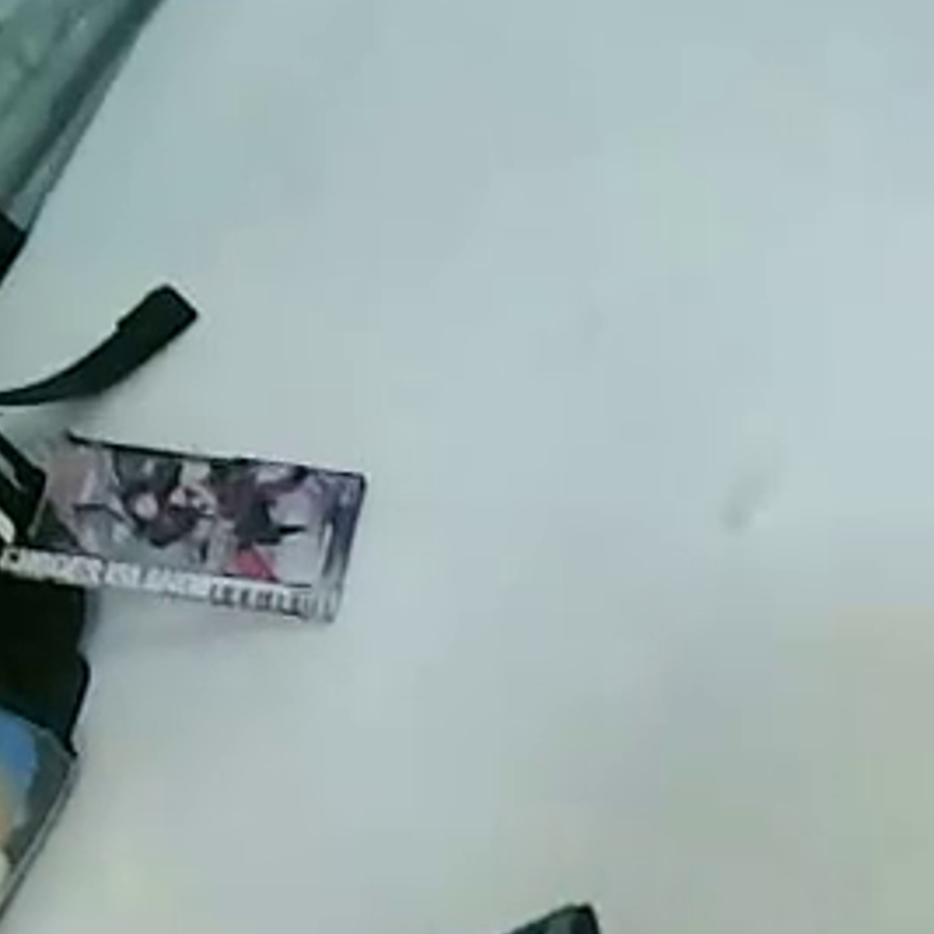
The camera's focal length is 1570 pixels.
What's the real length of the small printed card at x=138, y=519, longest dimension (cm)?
I'd say 8.9 centimeters.
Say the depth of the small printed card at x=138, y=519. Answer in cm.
Maybe 46.4 centimeters.
